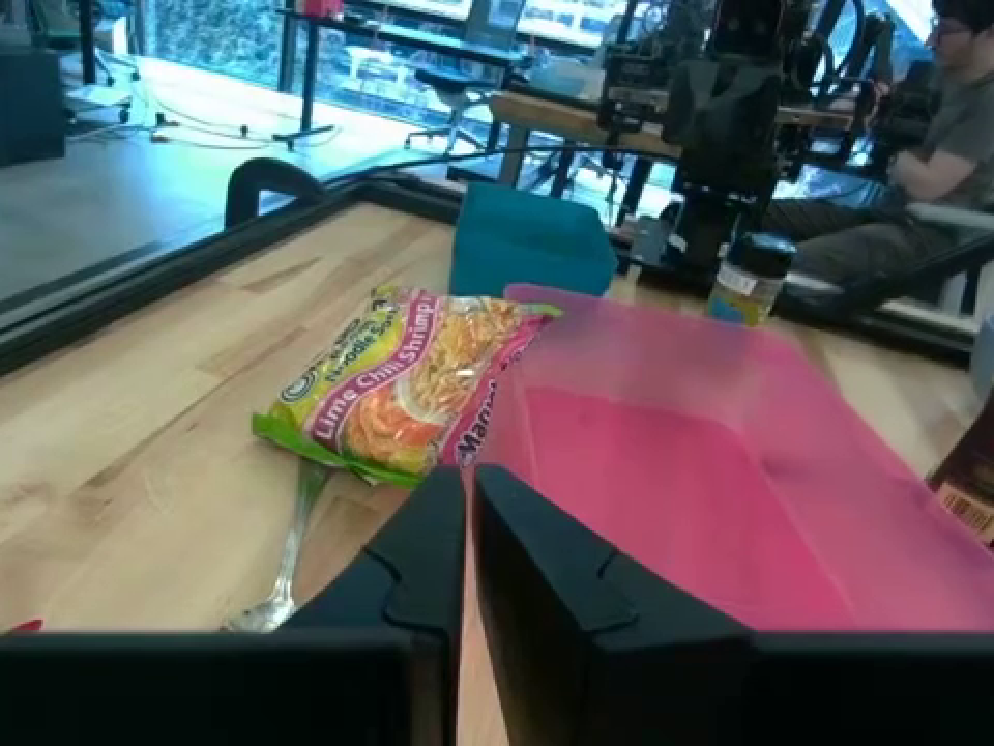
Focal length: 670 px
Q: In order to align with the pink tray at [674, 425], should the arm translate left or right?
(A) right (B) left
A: A
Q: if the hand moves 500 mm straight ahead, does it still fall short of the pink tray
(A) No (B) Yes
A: A
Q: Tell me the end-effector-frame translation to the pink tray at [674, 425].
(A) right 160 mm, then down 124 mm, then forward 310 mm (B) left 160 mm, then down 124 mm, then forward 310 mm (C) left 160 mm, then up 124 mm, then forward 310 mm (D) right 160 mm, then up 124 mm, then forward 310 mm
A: A
